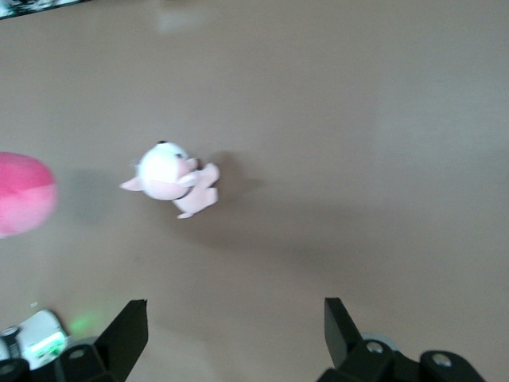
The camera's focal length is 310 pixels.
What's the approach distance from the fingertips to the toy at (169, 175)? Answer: Something like 0.420 m.
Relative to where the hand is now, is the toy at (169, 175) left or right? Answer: Left.
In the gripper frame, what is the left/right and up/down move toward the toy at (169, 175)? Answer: Shift 0.148 m to the left and 0.043 m up.
